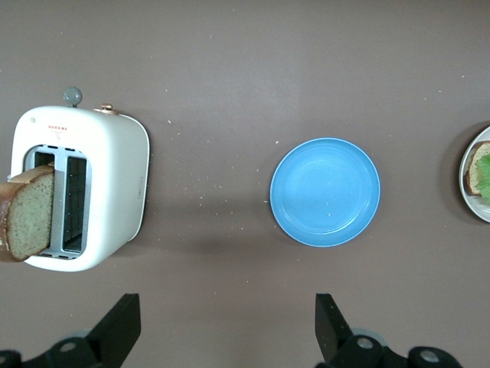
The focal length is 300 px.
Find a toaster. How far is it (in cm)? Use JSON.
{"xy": [97, 147], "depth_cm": 37.8}
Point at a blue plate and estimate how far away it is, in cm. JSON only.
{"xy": [325, 188], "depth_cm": 54.6}
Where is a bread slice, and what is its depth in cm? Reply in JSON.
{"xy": [26, 197], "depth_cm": 34.0}
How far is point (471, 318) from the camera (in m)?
0.60
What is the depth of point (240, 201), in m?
0.56
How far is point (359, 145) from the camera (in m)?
0.54
